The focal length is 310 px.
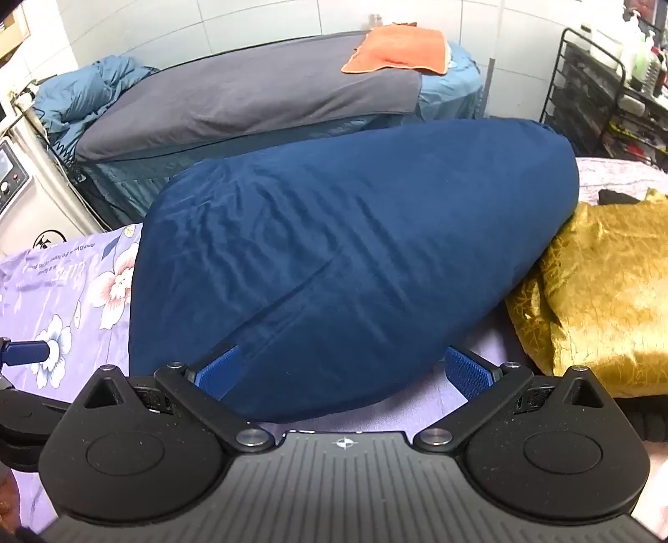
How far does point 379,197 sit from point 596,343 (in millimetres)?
245

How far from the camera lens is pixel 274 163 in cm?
37.1

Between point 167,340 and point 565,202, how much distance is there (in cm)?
45.5

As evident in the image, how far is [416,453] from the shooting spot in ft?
0.18

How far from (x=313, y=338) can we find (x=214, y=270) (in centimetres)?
12.4

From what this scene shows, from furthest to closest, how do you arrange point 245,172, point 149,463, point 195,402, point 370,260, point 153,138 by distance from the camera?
point 153,138 → point 245,172 → point 370,260 → point 195,402 → point 149,463

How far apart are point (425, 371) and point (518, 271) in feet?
0.45

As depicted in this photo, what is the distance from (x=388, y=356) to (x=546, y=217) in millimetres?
218

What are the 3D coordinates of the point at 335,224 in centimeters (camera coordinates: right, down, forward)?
(-0.9, -5.2, 29.0)

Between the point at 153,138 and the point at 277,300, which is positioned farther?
the point at 153,138

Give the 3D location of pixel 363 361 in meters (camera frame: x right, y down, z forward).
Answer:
(0.015, 0.072, 0.273)

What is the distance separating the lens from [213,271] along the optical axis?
29.8cm

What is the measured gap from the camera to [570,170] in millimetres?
271

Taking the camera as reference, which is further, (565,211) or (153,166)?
(153,166)

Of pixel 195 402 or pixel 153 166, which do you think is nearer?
pixel 195 402

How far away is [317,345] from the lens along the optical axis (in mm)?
267

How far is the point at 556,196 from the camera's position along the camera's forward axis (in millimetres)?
275

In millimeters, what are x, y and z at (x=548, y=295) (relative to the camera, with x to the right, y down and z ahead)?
(204, 16, 270)

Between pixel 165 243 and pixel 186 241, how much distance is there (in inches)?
1.42

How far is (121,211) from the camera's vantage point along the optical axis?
118.5 cm

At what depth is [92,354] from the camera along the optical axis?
38.2 centimetres

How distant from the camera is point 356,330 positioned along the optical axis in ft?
0.88

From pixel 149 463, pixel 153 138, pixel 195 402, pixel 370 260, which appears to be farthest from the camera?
pixel 153 138
